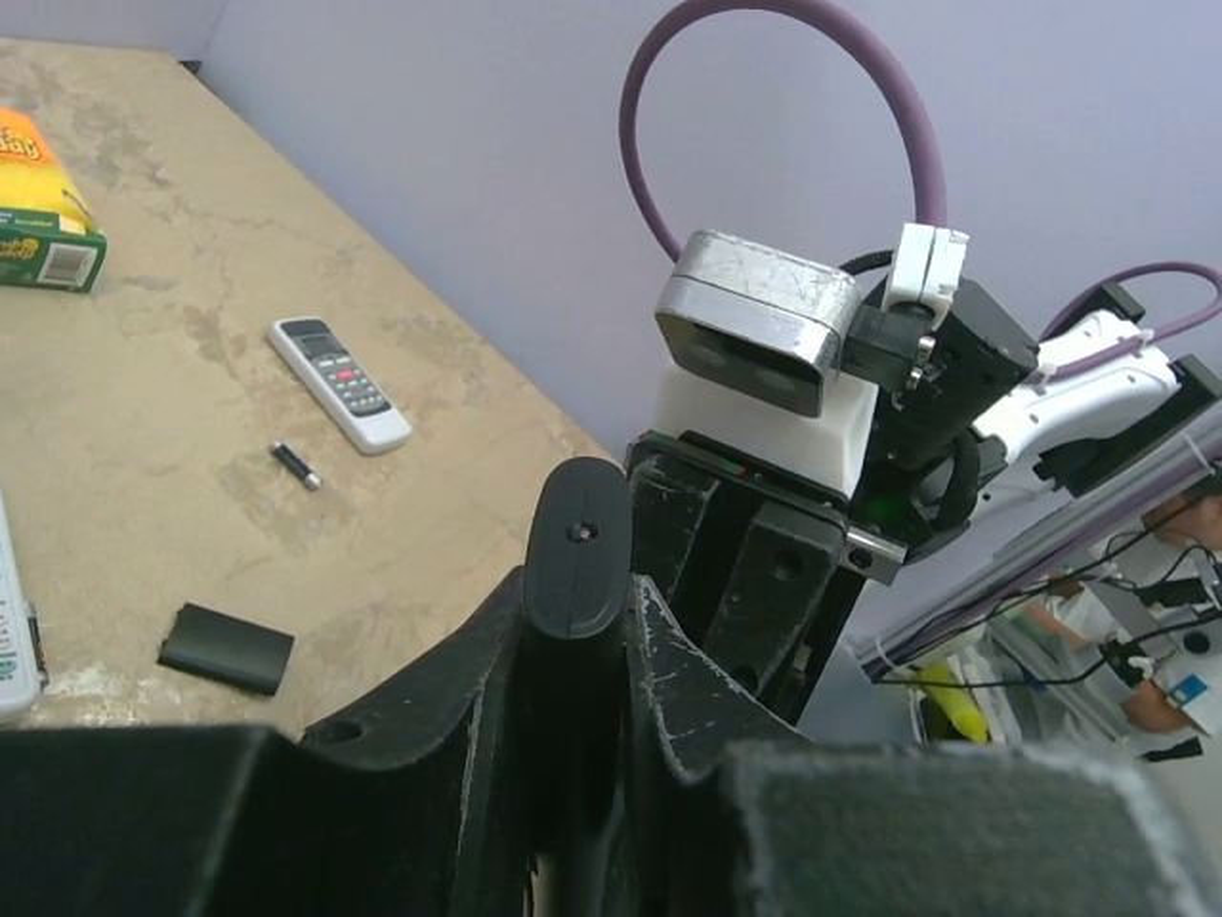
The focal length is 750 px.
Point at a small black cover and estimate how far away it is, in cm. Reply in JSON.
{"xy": [210, 644], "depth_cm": 40.1}
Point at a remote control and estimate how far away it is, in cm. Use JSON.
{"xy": [20, 629], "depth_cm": 33.1}
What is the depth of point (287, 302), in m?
0.64
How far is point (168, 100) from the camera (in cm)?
70.8
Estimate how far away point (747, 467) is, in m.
0.21
